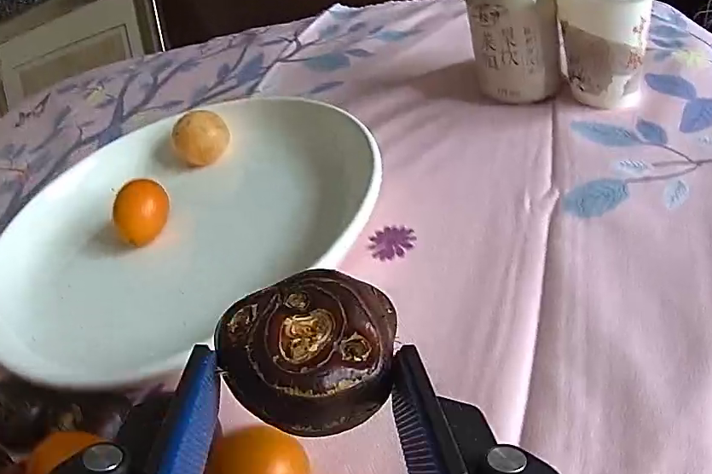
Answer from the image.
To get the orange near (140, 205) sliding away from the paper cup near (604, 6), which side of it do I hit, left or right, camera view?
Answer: right
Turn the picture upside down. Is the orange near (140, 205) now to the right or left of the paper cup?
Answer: right
